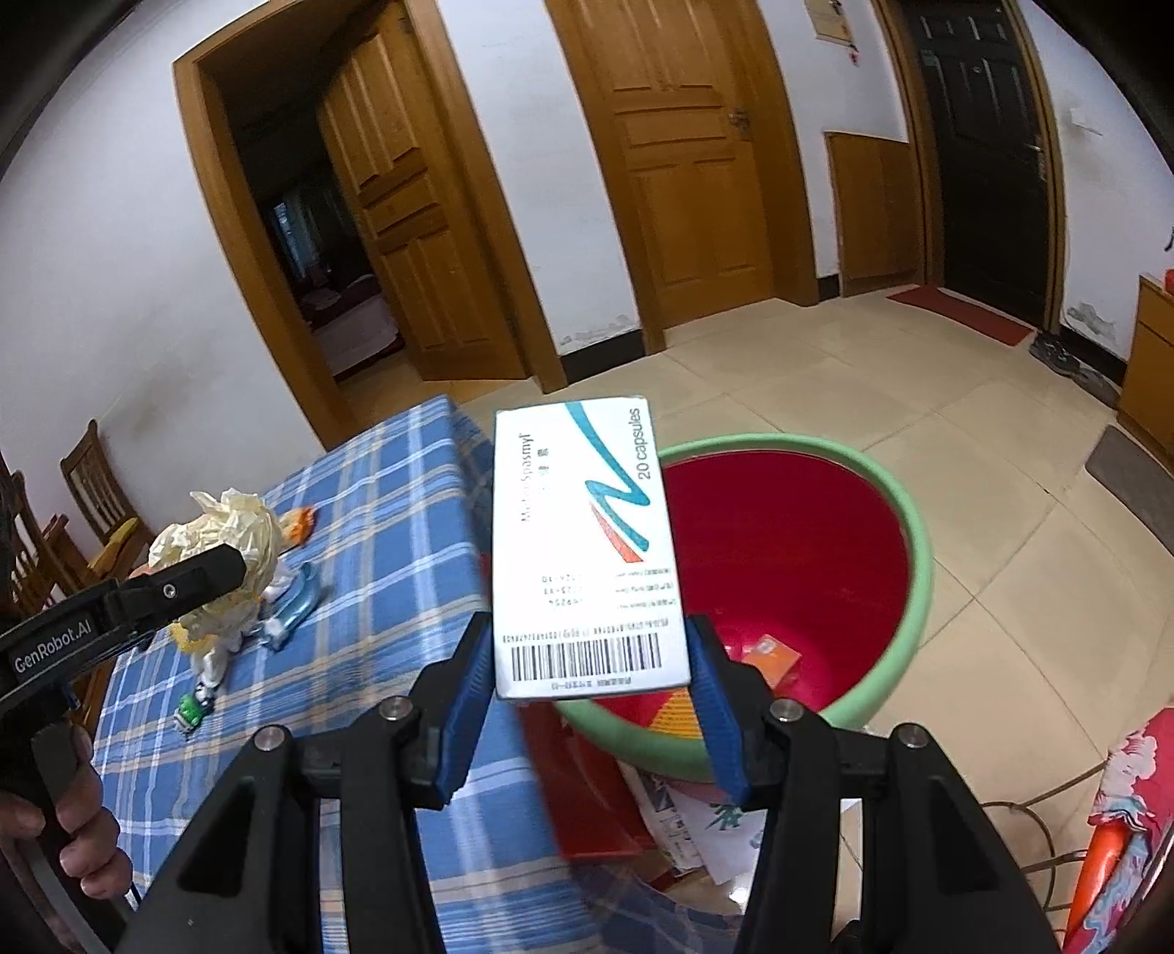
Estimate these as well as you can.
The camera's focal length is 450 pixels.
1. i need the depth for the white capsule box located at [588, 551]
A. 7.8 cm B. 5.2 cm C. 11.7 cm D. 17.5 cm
C.
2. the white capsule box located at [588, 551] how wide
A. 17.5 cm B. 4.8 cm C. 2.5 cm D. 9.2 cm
B.
